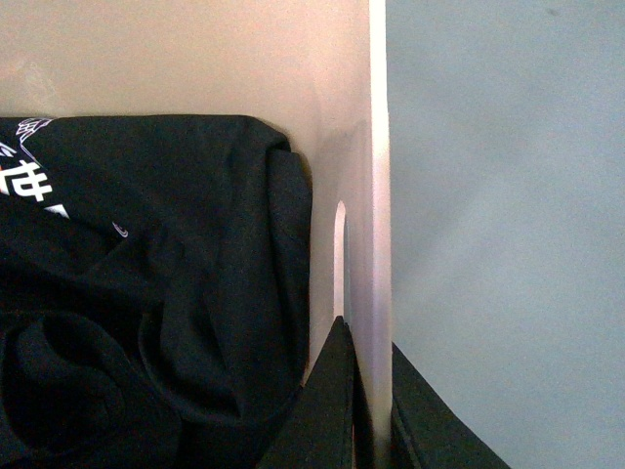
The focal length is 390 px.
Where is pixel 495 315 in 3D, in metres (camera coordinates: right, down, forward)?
(0.169, 0.070, 0.357)

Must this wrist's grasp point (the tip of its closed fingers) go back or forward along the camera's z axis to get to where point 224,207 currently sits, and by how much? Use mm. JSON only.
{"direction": "forward", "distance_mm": 119}

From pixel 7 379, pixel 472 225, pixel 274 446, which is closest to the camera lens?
pixel 274 446

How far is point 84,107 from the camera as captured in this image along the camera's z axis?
0.746 feet

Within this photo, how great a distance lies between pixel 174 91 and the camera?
210 millimetres

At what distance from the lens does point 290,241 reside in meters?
0.204

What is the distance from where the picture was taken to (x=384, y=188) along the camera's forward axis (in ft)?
0.221

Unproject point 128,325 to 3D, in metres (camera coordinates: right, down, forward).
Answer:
(-0.114, 0.054, 0.240)

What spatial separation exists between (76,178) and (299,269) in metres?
0.147

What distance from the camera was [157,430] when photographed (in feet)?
0.725

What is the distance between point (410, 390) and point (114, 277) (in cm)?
21.1

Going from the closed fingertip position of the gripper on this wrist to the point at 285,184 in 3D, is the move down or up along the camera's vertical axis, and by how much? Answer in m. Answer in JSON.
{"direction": "up", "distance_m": 0.052}

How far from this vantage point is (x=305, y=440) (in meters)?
0.061

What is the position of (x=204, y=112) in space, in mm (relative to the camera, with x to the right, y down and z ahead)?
(-63, -73, 225)

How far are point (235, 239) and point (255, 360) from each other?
0.060 m

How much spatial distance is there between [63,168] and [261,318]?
0.152 metres

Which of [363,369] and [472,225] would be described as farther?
[472,225]

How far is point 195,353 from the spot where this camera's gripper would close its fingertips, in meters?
0.132

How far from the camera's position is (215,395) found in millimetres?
201

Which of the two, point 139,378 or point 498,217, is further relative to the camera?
point 498,217

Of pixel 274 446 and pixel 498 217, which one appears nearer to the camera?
pixel 274 446

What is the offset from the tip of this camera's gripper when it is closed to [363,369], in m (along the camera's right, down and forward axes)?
(0.002, 0.003, -0.024)

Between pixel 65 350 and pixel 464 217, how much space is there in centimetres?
33.6

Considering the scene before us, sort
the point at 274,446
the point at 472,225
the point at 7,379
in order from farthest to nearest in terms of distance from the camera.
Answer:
the point at 472,225, the point at 7,379, the point at 274,446

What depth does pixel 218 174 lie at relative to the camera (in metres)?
0.220

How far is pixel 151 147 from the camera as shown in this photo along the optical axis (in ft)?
0.733

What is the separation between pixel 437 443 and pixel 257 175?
168mm
